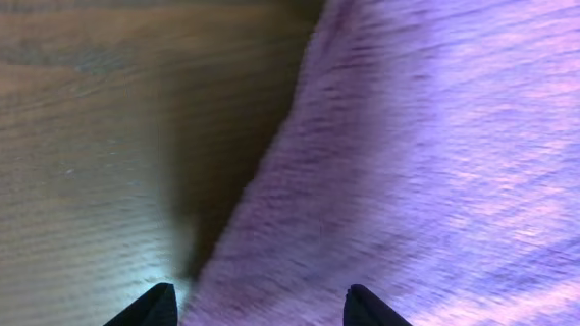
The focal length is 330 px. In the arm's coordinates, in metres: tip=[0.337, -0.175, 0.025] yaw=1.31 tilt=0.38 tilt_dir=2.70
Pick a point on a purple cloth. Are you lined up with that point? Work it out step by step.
Purple cloth: pixel (411, 200)
Spot straight below the gripper: (247, 261)
Error right in the picture ≈ 0.065 m
Error up in the picture ≈ 0.025 m
Picture right, in the arm's axes = (cos(yaw), sin(yaw)) = (cos(1.31), sin(1.31)) = (0.258, 0.966)
Picture up, in the arm's axes = (-sin(yaw), cos(yaw)) = (-0.966, 0.258)
Move = error right * picture right + error up * picture up = 0.065 * (0.258, 0.966) + 0.025 * (-0.966, 0.258) = (-0.007, 0.069) m
Goal = tip + move = (0.337, -0.175) + (-0.007, 0.069) = (0.330, -0.106) m
Length of the move = sqrt((-0.007)^2 + 0.069^2) = 0.069 m
Lined up (within 0.02 m)? 0.069 >= 0.02, so no
